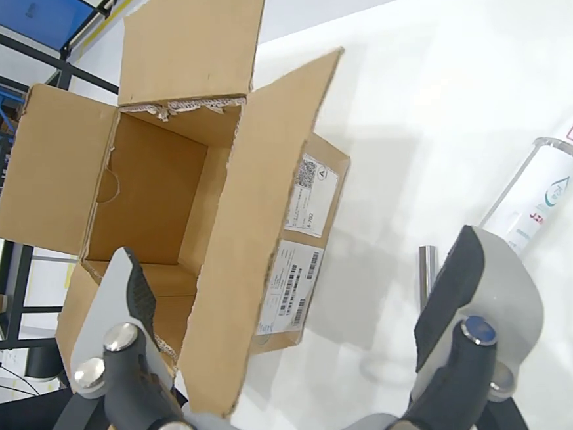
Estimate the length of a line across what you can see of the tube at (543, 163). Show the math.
True span ≈ 3.3 cm
Endpoints: (529, 154), (569, 182)
Apparent span = √((569 - 529)² + (182 - 154)²) = 49 px
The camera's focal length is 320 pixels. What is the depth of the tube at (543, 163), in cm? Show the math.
Depth = focal length · true span / apparent span = 320 · 3.3 / 49 = 21.6 cm
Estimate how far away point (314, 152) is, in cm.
31.2
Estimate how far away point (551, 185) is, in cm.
21.7
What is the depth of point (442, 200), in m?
0.300
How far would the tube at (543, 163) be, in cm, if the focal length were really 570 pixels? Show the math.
Depth = focal length · true span / apparent span = 570 · 3.3 / 49 = 38.4 cm
